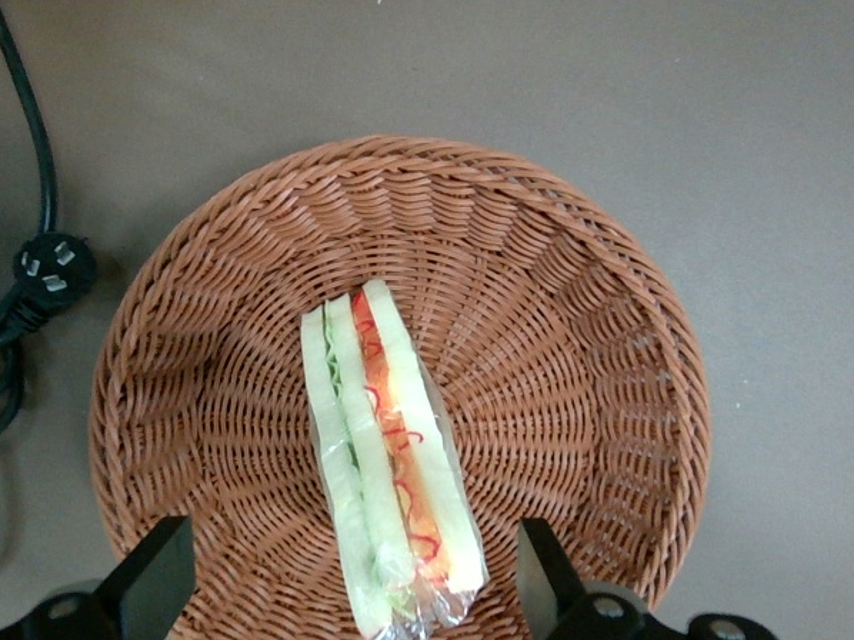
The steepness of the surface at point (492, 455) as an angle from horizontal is 2 deg.
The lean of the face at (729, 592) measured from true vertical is 90 deg.
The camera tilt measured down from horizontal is 84 deg.
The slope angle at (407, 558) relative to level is 44 deg.
